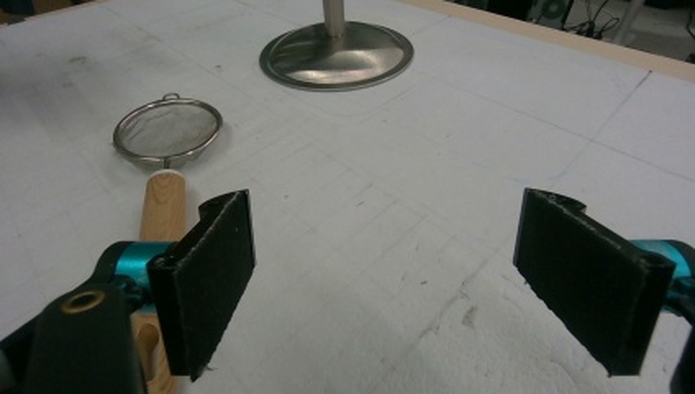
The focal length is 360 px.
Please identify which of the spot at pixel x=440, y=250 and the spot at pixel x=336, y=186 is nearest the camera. spot at pixel x=440, y=250
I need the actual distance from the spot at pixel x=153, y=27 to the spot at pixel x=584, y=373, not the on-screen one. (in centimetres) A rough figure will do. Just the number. 51
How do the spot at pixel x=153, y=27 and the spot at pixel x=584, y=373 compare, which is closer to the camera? spot at pixel x=584, y=373
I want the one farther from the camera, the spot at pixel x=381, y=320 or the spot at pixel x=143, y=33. spot at pixel x=143, y=33
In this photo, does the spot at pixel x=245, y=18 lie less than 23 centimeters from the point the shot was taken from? Nope.
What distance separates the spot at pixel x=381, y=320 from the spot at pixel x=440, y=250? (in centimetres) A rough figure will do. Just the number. 5
